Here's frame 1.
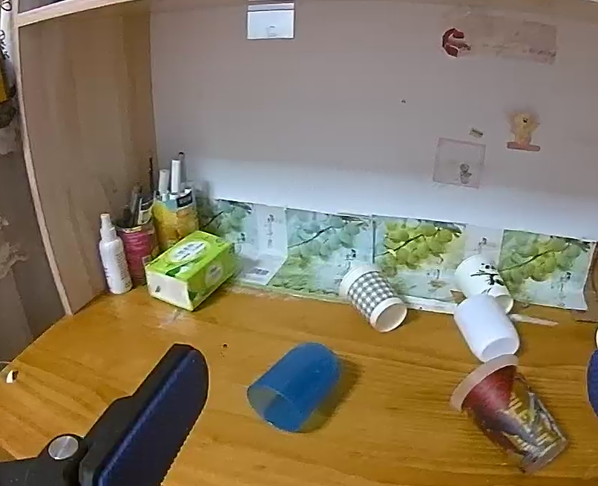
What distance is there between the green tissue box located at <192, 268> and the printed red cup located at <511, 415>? about 0.475 m
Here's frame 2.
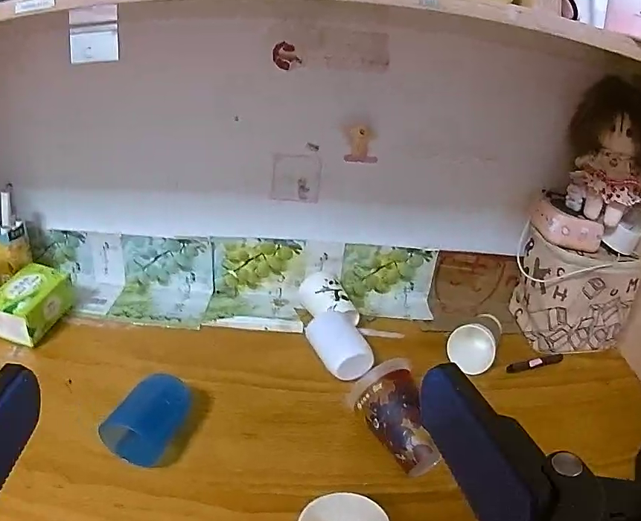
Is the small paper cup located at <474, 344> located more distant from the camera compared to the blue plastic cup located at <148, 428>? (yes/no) yes
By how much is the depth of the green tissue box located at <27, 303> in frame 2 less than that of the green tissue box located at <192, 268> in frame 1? 0.129 m
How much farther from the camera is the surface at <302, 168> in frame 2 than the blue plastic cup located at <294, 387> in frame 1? 0.200 m
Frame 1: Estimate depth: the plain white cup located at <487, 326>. about 0.531 m
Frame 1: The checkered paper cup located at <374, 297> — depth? about 0.601 m
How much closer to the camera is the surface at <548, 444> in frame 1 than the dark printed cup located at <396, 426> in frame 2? 0.094 m
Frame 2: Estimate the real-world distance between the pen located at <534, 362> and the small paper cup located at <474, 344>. about 0.117 m
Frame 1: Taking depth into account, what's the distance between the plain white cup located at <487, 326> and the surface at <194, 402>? about 0.502 m
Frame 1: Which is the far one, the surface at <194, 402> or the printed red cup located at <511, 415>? the printed red cup located at <511, 415>
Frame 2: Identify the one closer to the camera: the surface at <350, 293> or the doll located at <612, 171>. the doll located at <612, 171>
